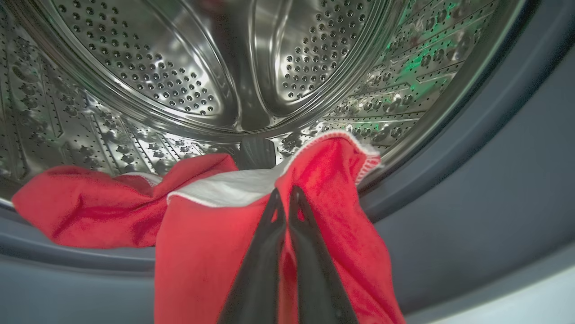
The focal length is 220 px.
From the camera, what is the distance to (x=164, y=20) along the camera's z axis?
299 millimetres
